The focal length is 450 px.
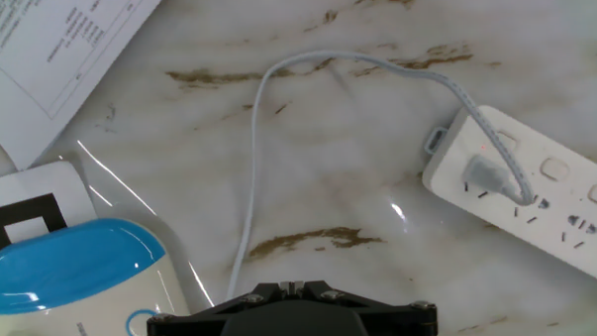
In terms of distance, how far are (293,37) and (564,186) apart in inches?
9.05

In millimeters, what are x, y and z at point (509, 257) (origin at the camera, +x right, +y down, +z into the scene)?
(175, 74, 372)

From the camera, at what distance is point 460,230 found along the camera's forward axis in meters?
0.37

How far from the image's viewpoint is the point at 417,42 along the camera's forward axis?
0.34 m

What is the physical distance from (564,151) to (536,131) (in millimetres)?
26

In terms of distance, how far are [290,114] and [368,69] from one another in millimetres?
69

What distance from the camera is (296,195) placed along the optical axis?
14.34 inches

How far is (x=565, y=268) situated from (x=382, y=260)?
15.2 cm

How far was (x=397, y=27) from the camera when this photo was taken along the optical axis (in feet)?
1.11

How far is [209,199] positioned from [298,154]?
8.2 centimetres

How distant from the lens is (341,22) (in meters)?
0.34

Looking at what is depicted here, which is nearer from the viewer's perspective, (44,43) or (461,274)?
(44,43)

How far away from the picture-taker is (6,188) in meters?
0.36

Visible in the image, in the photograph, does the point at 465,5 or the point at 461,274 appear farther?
the point at 461,274

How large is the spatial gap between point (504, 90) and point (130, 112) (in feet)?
0.95

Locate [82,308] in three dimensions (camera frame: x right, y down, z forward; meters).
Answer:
(-0.169, 0.110, 0.350)

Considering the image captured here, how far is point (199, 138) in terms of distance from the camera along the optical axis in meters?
0.36

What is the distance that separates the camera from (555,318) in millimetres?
382

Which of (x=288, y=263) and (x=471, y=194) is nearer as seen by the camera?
(x=471, y=194)

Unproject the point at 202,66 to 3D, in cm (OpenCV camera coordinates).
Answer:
(-7.4, -7.8, 34.7)

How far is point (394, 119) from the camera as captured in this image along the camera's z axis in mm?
352
